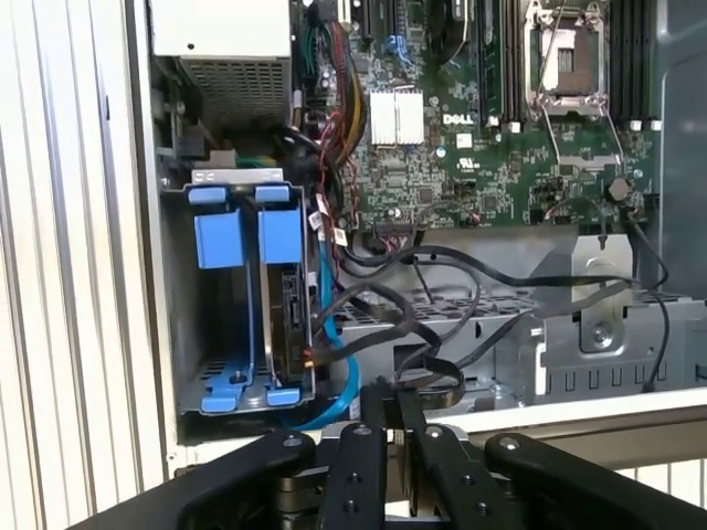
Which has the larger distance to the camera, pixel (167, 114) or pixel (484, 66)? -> Pixel (484, 66).
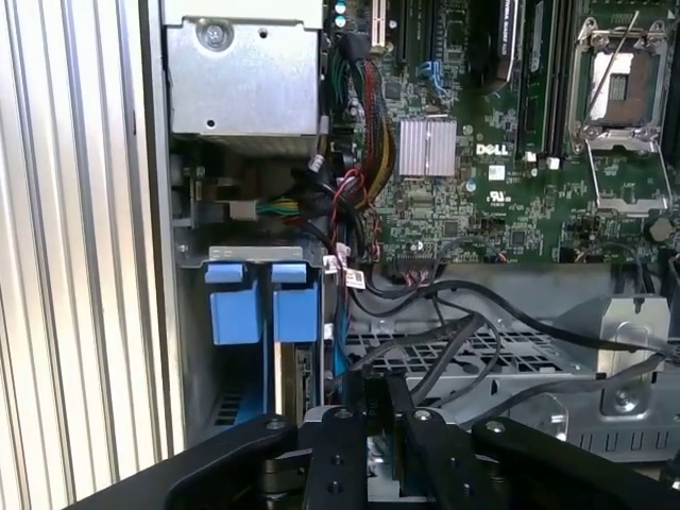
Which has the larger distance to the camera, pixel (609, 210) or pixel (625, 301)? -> Pixel (609, 210).
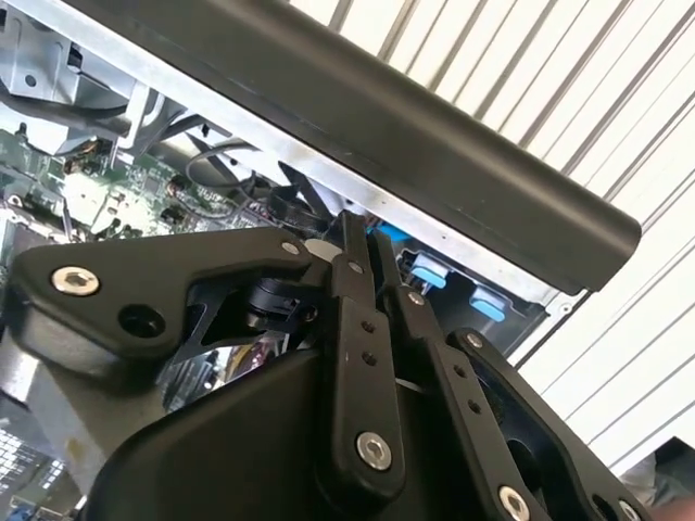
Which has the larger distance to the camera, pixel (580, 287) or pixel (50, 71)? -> Pixel (50, 71).
